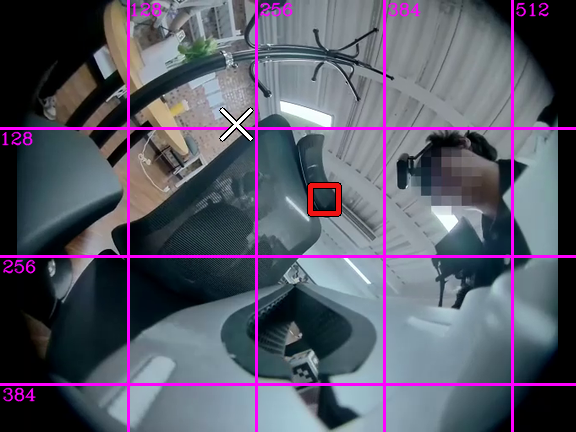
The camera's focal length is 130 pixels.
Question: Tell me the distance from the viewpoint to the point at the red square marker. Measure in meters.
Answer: About 0.51 m

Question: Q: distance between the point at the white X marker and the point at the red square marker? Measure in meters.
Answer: About 3.00 m

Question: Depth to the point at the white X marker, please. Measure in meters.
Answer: About 2.31 m

